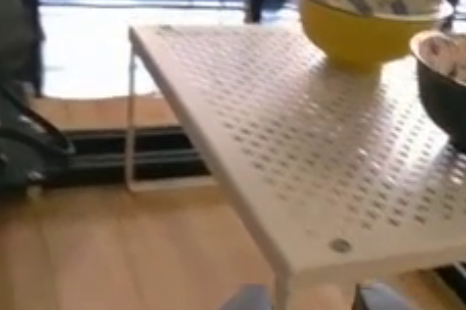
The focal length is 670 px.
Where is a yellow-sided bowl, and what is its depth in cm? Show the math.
Pixel: (358, 27)
Opposite edges: (300, 17), (435, 26)
Span in pixels = √((435 − 300)² + (26 − 17)²) = 135 px
Actual span ≈ 9.6 cm
Depth = focal length × actual span / span in pixels = 670 × 9.6 / 135 = 47.6 cm
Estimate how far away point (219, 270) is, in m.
0.530
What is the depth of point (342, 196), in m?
0.348
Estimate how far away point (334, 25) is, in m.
0.474
